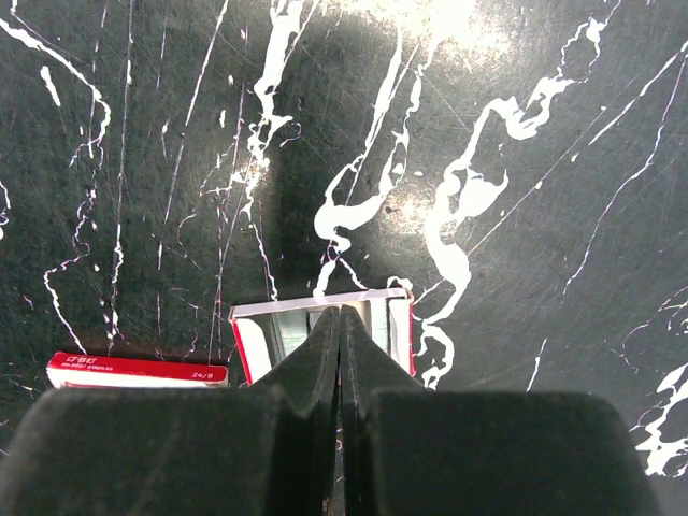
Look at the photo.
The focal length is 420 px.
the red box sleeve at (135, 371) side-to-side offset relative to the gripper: left: 82 mm
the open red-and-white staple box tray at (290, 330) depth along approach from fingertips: 5 mm
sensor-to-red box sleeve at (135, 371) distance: 168 mm
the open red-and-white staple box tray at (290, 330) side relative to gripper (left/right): left
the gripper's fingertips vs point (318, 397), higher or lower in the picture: higher
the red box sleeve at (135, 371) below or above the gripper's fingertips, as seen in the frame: below
